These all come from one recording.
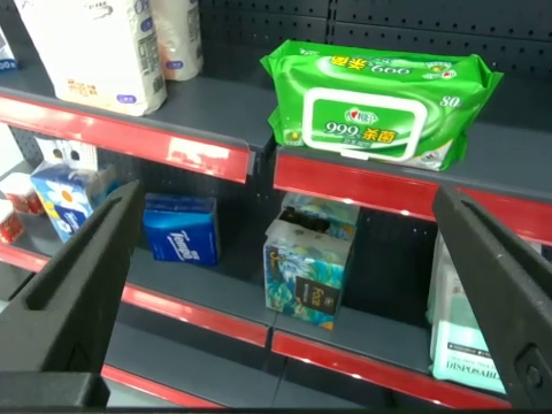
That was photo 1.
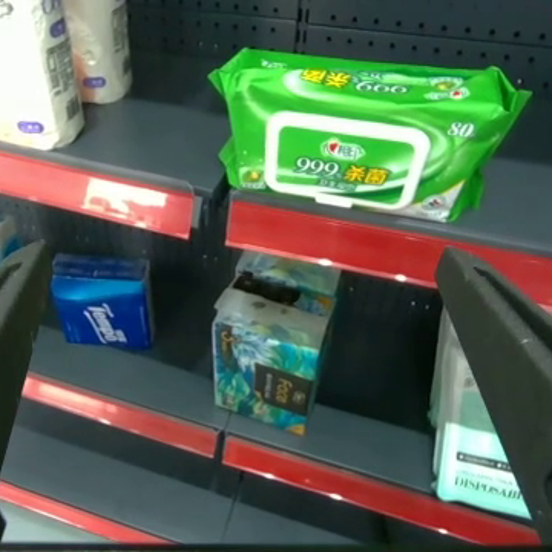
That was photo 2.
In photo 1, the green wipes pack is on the right.
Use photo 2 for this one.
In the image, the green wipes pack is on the right.
